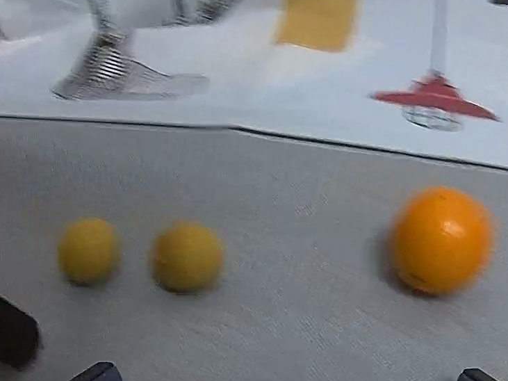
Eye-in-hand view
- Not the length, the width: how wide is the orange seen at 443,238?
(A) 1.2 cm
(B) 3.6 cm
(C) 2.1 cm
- B
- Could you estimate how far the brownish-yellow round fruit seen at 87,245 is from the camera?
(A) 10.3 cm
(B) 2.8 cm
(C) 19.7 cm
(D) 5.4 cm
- C
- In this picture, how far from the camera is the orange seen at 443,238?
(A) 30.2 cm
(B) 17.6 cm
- B
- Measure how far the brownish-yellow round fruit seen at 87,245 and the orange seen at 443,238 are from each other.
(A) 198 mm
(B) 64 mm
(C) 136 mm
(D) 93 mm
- C
